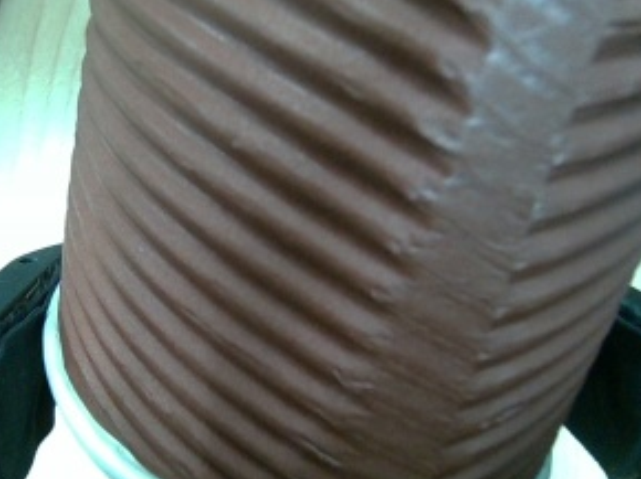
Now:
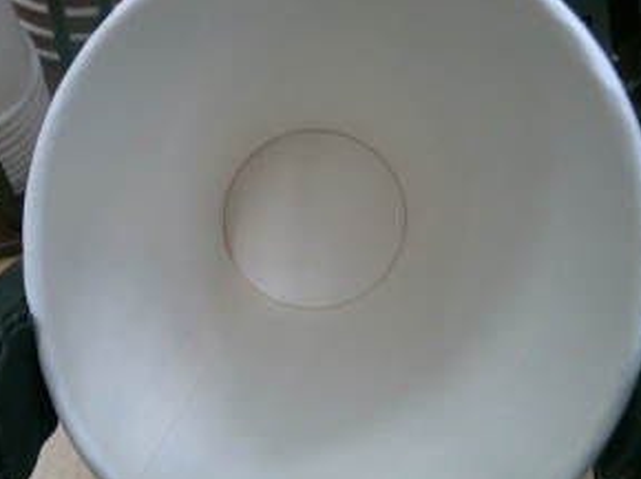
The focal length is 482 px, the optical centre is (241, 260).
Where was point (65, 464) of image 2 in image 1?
hidden
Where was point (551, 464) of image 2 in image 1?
out of view
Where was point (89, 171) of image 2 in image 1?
out of view
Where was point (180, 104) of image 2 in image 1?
out of view
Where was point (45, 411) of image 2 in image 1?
on the gripper
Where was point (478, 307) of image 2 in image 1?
out of view
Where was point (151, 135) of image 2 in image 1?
out of view
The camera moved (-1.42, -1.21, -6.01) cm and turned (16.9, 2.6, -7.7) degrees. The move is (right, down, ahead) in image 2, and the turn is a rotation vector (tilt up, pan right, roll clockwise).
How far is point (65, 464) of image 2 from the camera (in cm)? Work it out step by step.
In image 1: hidden, so can't triangulate
Estimated depth: about 18.3 cm
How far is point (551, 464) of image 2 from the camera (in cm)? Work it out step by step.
In image 1: out of view, so can't triangulate
Estimated depth: about 6.3 cm
